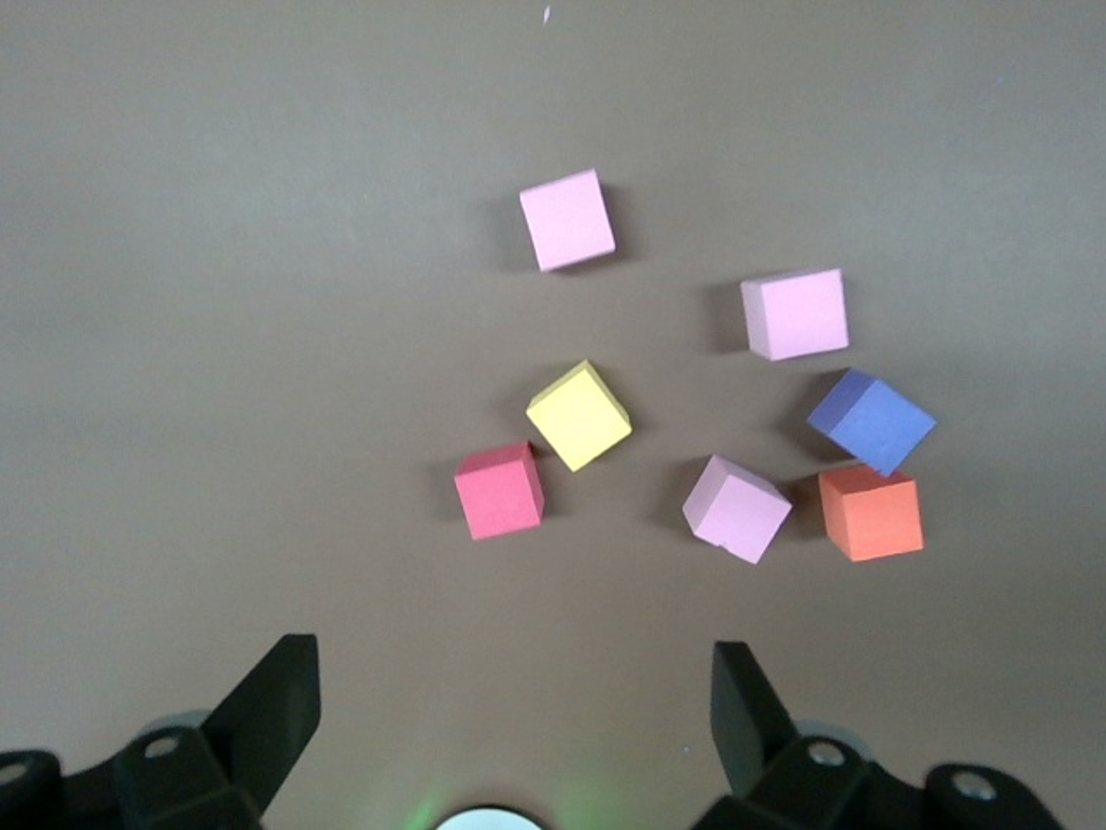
**Question:** From the viewpoint of someone looking back toward the camera, is the pink block located at [565, 215] left of the orange cube located at [873, 519]?
A) no
B) yes
**Answer:** A

**Question:** In this photo, which way should my eyes move to go from the orange cube located at [873, 519] to the pink block located at [565, 215], left or right?
A) right
B) left
**Answer:** B

**Question:** Reading the image line by line, starting at the top like a page of text, which of the yellow cube located at [578, 414] or the pink block located at [565, 215] comes earlier?
A) the yellow cube
B) the pink block
**Answer:** B

